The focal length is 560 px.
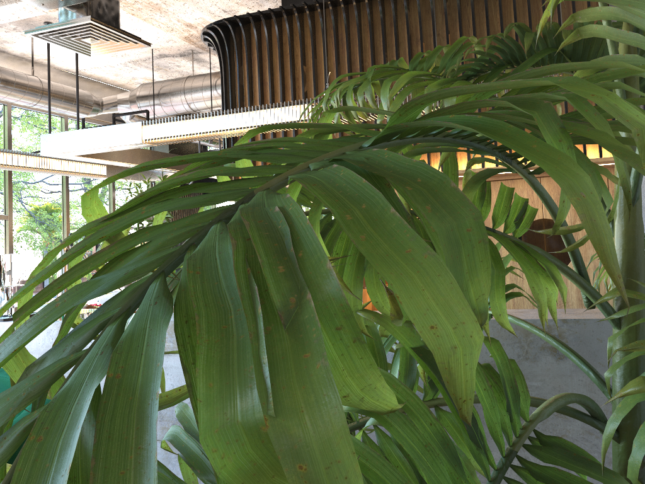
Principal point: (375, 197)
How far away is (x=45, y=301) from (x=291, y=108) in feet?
10.1

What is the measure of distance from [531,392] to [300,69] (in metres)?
3.19

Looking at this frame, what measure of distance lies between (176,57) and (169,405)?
880 cm

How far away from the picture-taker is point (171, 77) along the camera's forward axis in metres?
9.47

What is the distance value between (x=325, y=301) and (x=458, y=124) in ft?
0.81

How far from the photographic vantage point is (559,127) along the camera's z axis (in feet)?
1.65

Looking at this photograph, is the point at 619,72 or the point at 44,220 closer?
the point at 619,72

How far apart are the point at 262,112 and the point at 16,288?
2.00m

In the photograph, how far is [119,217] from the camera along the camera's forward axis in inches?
20.1

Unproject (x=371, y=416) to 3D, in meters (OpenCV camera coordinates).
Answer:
(-0.01, 0.32, 0.82)

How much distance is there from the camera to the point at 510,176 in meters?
4.53

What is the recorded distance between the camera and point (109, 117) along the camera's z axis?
9.67m

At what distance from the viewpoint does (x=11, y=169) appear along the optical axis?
461cm

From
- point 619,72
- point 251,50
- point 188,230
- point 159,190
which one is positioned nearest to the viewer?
point 188,230

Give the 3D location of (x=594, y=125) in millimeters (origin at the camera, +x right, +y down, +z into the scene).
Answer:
(217, -71, 555)

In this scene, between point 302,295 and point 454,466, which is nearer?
point 302,295

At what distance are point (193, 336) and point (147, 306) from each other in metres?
0.04

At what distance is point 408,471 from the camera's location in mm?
1188

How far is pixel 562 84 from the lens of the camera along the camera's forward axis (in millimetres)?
421

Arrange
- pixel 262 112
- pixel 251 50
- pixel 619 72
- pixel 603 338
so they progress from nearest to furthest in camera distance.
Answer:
pixel 619 72
pixel 603 338
pixel 262 112
pixel 251 50

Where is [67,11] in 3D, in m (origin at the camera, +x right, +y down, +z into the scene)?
(-2.27, -1.37, 4.12)

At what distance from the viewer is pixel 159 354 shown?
0.31 metres

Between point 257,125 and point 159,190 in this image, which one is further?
point 257,125
